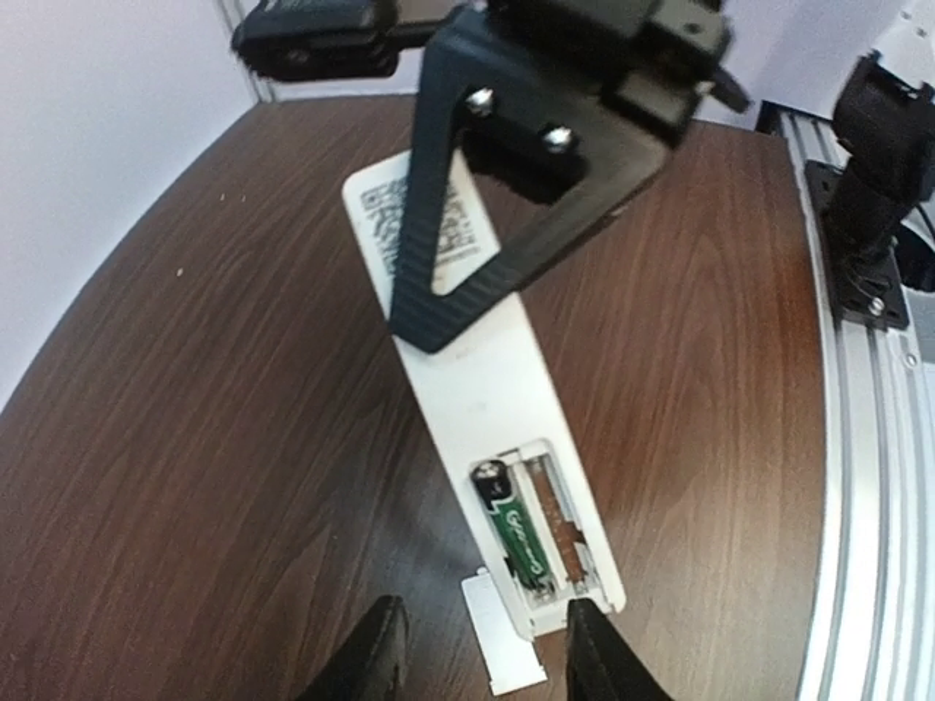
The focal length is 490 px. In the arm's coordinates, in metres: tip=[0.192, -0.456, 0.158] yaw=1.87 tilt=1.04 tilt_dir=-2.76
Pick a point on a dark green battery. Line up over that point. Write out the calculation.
Dark green battery: at (491, 481)
Spot straight below the gripper: (522, 646)
Error right in the picture: about 0.000 m
Error up in the picture: about 0.037 m
Picture right, in the arm's axes = (cos(yaw), sin(yaw)) = (cos(1.87), sin(1.87)) = (-0.295, 0.956)
Picture up, in the arm's axes = (-sin(yaw), cos(yaw)) = (-0.956, -0.295)
Move = error right * picture right + error up * picture up = 0.000 * (-0.295, 0.956) + 0.037 * (-0.956, -0.295) = (-0.035, -0.011) m
Goal = tip + move = (0.192, -0.456) + (-0.035, -0.011) = (0.157, -0.467) m
Length of the move = sqrt((-0.035)^2 + (-0.011)^2) = 0.037 m
Lined up before the move (within 0.02 m)? 0.037 >= 0.02, so no
